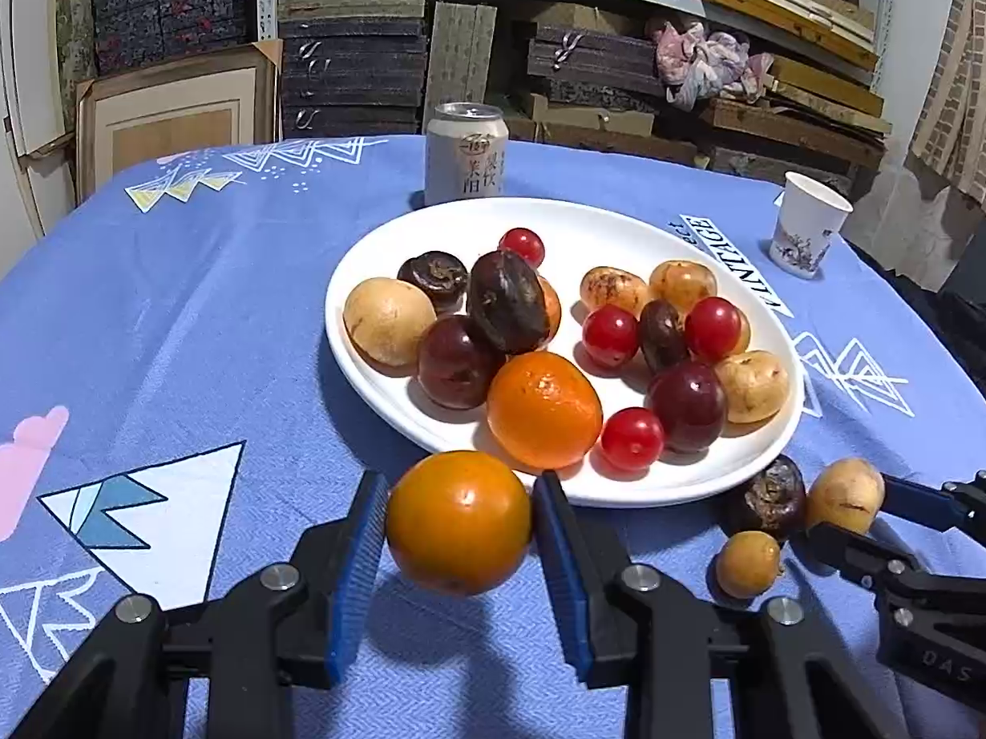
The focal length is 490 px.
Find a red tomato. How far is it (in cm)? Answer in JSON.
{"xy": [632, 442], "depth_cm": 18.4}
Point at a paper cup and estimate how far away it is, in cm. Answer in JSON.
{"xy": [810, 217], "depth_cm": 34.5}
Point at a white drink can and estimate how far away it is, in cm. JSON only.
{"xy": [466, 137], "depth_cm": 33.9}
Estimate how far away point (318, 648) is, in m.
0.063
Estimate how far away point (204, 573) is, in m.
0.158
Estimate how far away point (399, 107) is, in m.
1.203
